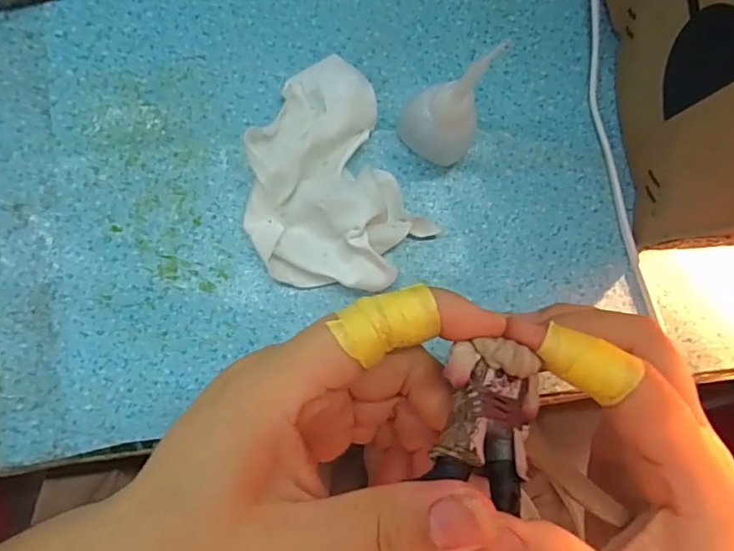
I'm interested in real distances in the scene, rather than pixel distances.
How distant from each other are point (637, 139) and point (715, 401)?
36.95 inches

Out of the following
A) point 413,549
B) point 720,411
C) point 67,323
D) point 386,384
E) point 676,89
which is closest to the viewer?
point 413,549

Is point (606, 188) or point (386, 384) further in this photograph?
point (606, 188)

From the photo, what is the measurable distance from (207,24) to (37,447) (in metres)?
0.207

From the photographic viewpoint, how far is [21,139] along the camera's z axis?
249mm

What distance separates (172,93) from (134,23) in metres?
0.040

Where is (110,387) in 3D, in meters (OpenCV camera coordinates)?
(-0.113, 0.049, 0.246)

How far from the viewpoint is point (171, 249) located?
0.823 feet

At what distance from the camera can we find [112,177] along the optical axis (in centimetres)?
25.1

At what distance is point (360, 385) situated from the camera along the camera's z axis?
0.553 ft

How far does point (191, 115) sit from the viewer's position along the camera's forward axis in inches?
10.06

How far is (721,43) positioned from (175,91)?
0.234 m

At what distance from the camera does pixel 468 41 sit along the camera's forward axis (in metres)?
0.265

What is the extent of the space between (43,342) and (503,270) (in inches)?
8.36

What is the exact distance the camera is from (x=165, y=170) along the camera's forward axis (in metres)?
0.253

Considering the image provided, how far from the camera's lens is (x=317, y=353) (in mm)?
147

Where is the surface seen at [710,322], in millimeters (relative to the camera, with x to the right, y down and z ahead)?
(175, 24, 260)

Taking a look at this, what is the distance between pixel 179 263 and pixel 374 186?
3.82 inches

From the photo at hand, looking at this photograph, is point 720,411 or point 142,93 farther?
point 720,411

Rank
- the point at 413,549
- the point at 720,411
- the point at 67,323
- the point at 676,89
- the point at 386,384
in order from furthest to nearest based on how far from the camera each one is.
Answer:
1. the point at 720,411
2. the point at 67,323
3. the point at 676,89
4. the point at 386,384
5. the point at 413,549

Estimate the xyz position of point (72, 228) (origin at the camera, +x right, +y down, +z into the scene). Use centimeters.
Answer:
(-13.3, -2.2, 24.9)

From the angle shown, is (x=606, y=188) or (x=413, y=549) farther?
(x=606, y=188)

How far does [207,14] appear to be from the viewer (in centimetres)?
25.9
